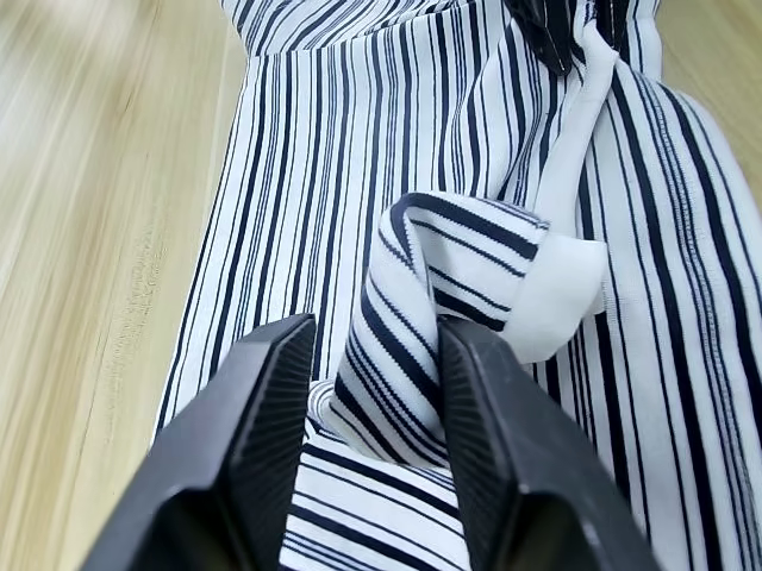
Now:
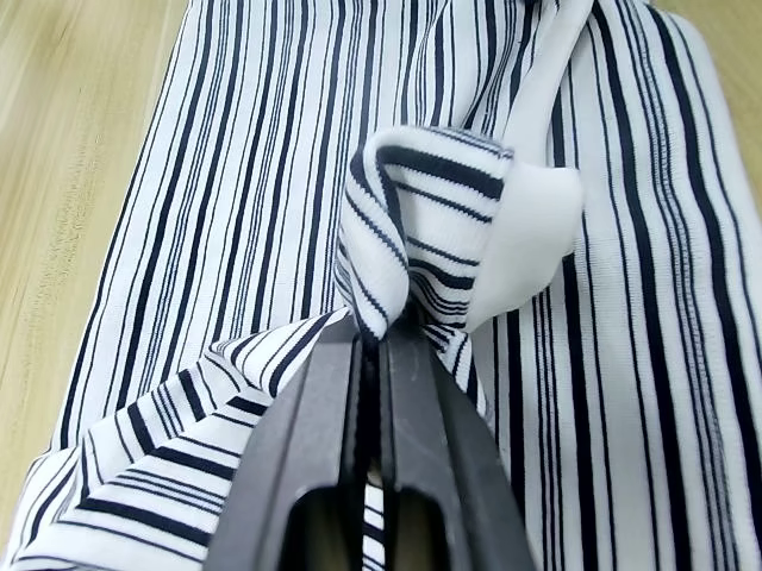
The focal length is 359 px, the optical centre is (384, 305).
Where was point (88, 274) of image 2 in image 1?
[164, 326]
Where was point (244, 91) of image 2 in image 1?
[296, 161]
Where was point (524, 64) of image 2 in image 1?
[552, 134]
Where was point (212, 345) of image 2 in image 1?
hidden
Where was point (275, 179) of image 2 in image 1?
[327, 241]
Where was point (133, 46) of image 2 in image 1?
[194, 118]
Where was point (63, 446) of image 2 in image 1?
hidden
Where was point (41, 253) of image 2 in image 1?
[119, 307]
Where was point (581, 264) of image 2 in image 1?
[613, 320]
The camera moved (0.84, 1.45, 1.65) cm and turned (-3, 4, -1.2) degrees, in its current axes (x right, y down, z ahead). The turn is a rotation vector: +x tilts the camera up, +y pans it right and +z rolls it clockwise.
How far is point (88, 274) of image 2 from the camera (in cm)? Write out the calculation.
Same point in image 1: (164, 326)
Lens distortion: small
With the camera's turn undone = (164, 326) rotated by (3, -4, 1.2) degrees = (128, 303)
Parallax in x = 128 - 88 = 40 px
Pixels from centre = 128 - 384 = -256 px
Depth = (focal length * move right - pixels from centre * move ahead) / parallax = (359 * 0.84 - (-256) * 1.65) / 40 = (301.56 - (-422.4)) / 40 = 723.96 / 40 = 18.1 cm
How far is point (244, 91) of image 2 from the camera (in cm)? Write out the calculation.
Same point in image 1: (296, 161)
Lens distortion: small
With the camera's turn undone = (296, 161) rotated by (3, -4, 1.2) degrees = (270, 133)
Parallax in y = 133 - 91 = 42 px
Pixels from centre = 133 - 305 = -172 px
Depth = (focal length * move down - pixels from centre * move ahead) / parallax = (359 * 1.45 - (-172) * 1.65) / 42 = (520.55 - (-283.8)) / 42 = 804.35 / 42 = 19.2 cm
